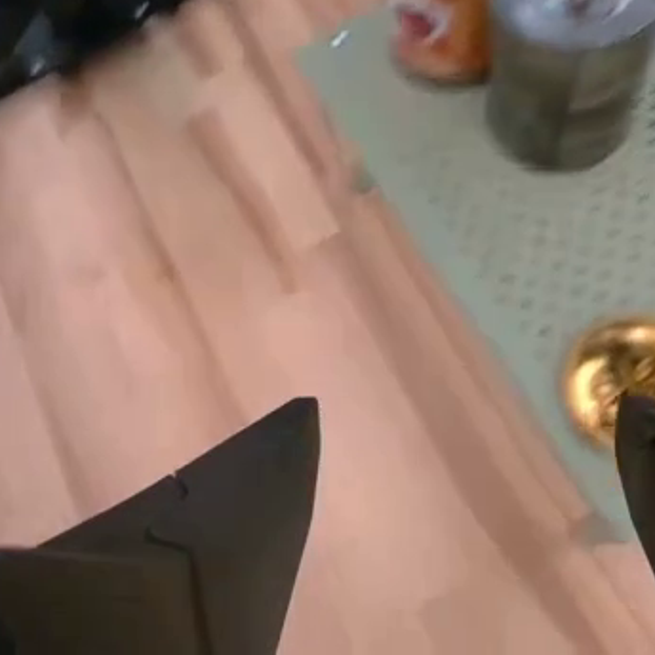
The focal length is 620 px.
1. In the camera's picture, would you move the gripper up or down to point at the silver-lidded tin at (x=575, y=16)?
up
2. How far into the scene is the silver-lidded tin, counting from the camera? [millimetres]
approximately 246 millimeters
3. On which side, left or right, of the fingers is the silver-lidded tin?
right
